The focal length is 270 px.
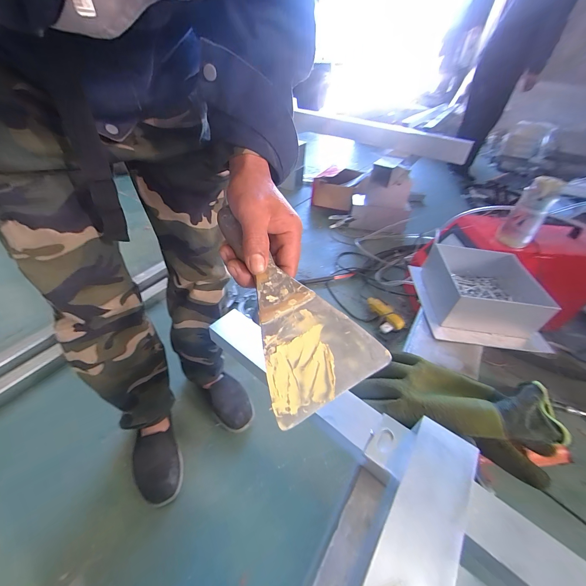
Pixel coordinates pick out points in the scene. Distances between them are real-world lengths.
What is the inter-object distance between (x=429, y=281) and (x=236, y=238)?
41.2cm

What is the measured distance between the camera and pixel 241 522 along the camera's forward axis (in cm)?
58.1

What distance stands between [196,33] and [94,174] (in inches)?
8.63

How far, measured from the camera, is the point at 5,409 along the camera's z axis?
652 millimetres

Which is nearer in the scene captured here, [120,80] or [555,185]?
[120,80]

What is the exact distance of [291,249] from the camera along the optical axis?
0.280 metres

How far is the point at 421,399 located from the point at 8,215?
0.566m

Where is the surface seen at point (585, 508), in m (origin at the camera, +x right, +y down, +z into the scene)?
(0.666, 0.490, 0.625)

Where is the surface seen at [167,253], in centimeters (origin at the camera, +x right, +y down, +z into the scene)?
(-23.4, -7.3, 51.1)

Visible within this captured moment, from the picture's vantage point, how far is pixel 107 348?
20.21 inches

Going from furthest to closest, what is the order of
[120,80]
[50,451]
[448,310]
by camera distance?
[50,451] → [448,310] → [120,80]

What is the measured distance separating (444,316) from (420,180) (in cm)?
193.7

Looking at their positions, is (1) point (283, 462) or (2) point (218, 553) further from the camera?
(1) point (283, 462)

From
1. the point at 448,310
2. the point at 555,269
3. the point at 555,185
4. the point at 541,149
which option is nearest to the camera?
the point at 448,310

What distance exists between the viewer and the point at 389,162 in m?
1.312

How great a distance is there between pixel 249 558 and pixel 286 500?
121 millimetres

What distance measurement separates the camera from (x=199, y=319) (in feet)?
1.971

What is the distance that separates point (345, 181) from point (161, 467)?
5.418 ft

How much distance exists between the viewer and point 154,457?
62.3cm

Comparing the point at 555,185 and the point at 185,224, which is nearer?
the point at 185,224

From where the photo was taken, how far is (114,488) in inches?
25.02

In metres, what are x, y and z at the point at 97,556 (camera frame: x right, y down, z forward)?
(-0.381, 0.513, 0.536)

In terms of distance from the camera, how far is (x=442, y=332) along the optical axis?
0.457m
